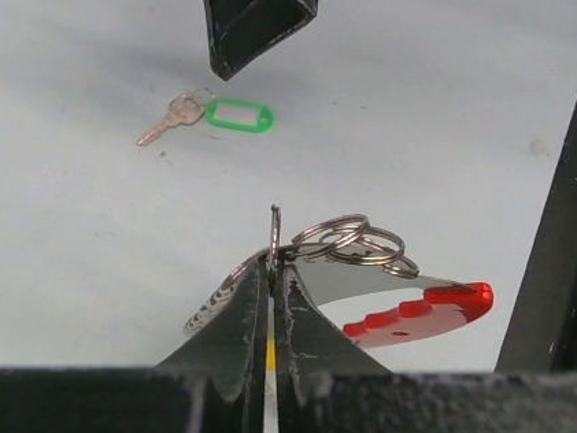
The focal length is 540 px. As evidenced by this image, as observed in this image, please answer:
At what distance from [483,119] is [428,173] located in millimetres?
60

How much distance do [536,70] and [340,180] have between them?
172 millimetres

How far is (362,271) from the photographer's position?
0.154 meters

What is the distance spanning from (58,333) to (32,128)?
154 mm

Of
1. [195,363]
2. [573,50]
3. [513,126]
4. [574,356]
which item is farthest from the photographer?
[573,50]

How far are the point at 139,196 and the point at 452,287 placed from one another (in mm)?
240

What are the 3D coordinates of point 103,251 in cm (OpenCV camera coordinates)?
(-11.9, 2.2, 34.2)

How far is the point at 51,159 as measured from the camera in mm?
369

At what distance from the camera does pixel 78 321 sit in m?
0.324

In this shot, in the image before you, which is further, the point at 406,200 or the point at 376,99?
the point at 376,99

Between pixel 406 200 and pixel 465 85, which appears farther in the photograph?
pixel 465 85

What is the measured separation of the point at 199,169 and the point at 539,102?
0.805ft

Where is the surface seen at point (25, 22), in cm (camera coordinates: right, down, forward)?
(-21.0, -15.5, 41.9)

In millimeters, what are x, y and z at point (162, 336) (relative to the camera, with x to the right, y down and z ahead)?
(-76, 72, 320)

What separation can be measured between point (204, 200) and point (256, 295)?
243 mm

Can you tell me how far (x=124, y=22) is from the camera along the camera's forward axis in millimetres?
416

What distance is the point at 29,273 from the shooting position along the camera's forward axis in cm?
33.7

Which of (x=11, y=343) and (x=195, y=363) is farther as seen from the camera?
(x=11, y=343)

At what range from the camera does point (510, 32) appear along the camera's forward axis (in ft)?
1.335

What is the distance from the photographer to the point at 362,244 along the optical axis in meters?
0.146

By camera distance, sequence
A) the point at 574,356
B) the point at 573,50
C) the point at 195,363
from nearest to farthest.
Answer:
the point at 195,363 → the point at 574,356 → the point at 573,50

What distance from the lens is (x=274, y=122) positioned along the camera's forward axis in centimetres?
37.7

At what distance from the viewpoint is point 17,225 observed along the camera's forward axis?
0.350 meters
